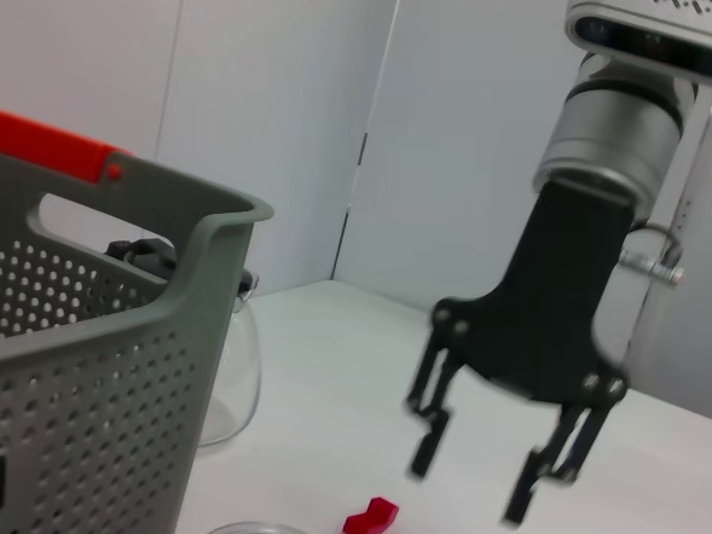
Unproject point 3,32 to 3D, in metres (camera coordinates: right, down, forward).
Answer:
(-0.230, -0.153, 0.485)

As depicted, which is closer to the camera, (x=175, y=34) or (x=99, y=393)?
(x=99, y=393)

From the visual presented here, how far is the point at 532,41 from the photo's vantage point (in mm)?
895

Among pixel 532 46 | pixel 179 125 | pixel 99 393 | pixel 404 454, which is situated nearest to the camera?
pixel 99 393

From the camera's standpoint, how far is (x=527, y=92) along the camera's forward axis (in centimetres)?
90.4

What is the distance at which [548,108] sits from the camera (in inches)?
35.32

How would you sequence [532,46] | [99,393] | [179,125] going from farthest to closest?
[532,46], [179,125], [99,393]

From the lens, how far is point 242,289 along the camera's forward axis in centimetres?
49.9

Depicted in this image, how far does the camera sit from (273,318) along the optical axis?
0.814 meters

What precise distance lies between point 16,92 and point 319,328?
0.412 metres

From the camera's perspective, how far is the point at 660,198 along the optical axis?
2.877 feet

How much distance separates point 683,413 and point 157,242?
62.3 cm

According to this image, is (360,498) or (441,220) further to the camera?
(441,220)

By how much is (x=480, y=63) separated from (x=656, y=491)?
54.0 centimetres

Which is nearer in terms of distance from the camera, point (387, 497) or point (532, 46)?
point (387, 497)

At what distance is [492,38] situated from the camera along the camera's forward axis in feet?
2.987

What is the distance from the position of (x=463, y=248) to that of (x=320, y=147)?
228 millimetres

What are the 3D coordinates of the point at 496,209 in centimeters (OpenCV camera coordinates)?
(17.7, -7.3, 93.6)

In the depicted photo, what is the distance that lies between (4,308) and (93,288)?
0.069m

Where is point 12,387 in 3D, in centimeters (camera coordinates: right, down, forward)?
(-11.2, 3.9, 24.2)

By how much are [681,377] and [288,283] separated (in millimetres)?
490

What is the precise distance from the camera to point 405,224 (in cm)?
98.2

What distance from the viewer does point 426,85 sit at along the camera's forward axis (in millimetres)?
948
